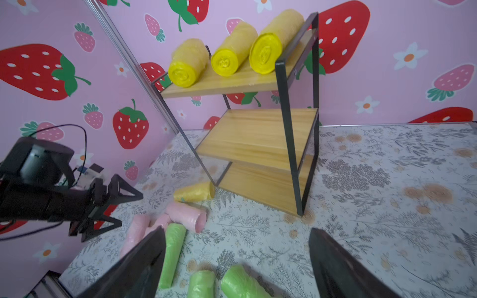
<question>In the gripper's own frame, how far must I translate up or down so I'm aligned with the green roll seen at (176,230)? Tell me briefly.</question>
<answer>You'd move 0.32 meters down.</answer>
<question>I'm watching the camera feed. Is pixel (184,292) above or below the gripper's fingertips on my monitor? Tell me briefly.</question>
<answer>Pixel (184,292) appears below the gripper's fingertips in the photo.</answer>
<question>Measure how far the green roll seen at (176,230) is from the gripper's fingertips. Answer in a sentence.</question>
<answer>The fingertips are 0.45 meters from the green roll seen at (176,230).</answer>
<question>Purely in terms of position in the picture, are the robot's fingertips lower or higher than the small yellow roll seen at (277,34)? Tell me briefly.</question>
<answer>The robot's fingertips are lower in the picture.</answer>
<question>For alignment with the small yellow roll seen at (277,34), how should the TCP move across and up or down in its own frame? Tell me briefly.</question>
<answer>0.05 meters right and 0.11 meters up in the gripper frame.</answer>
